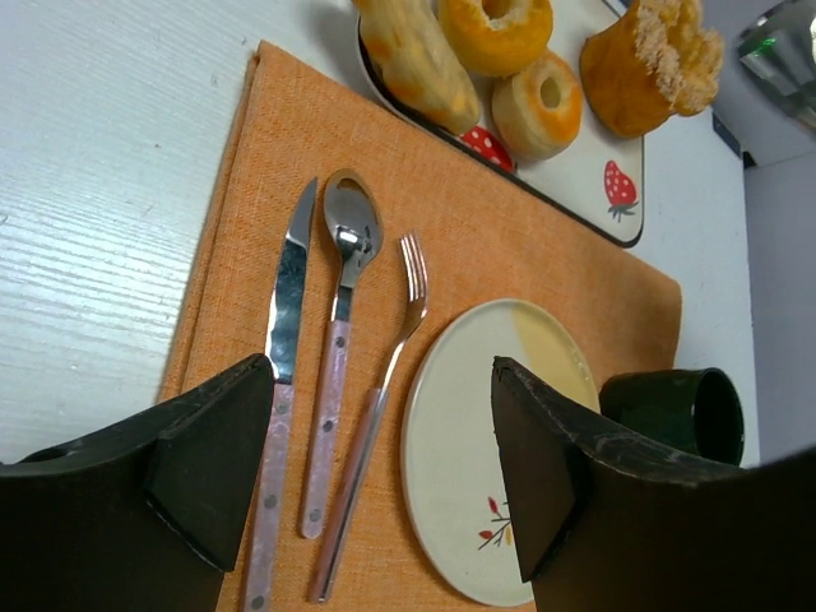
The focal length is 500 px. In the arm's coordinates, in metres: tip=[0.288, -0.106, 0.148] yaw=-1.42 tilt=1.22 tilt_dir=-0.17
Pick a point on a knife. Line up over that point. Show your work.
Knife: pixel (287, 306)
Spot straight below the gripper: (221, 387)
Offset right in the picture ≈ 0.029 m
Offset up in the picture ≈ 0.043 m
Picture right, in the arm's axes = (cos(yaw), sin(yaw)) = (cos(-1.42), sin(-1.42)) = (0.150, -0.989)
Picture up, in the arm's axes = (-sin(yaw), cos(yaw)) = (0.989, 0.150)
Move = offset right × picture right + offset up × picture up = 0.029 × (0.150, -0.989) + 0.043 × (0.989, 0.150) = (0.047, -0.022) m
Goal = tip + move = (0.288, -0.106) + (0.047, -0.022) = (0.335, -0.128) m
Distance to move = √(0.047² + (-0.022)²) = 0.052 m
Lined up before moving (within 0.02 m)? 0.052 ≥ 0.02, so no
